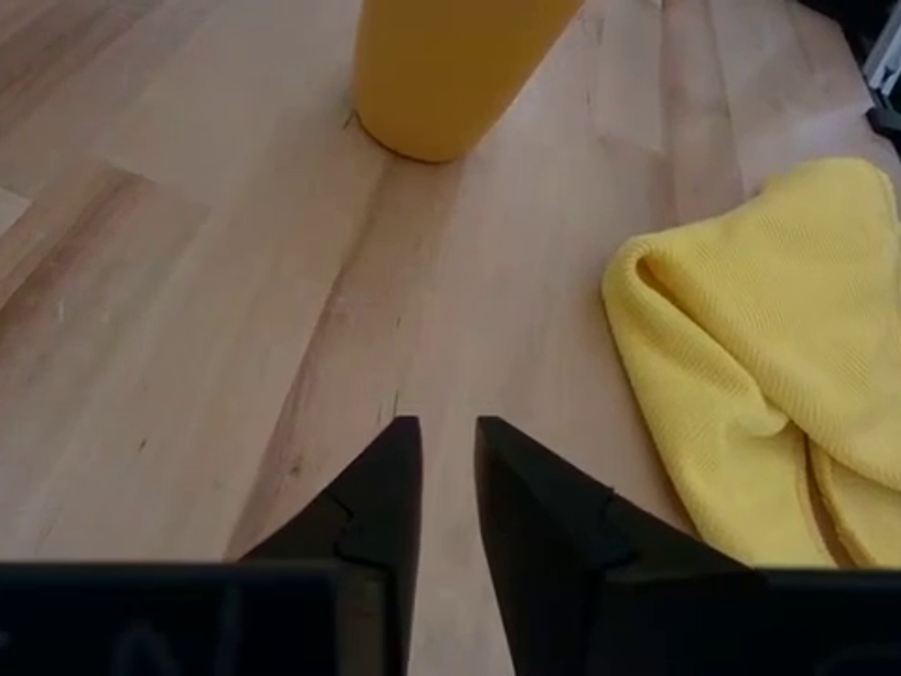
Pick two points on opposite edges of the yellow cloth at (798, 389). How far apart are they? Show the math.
Actual size: about 14.3 cm
Edges: (748, 203), (839, 538)
Size in the image = sqrt((839 - 748)^2 + (538 - 203)^2) = 347 px
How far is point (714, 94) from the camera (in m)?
0.38
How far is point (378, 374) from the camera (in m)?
0.19
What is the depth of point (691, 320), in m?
0.22
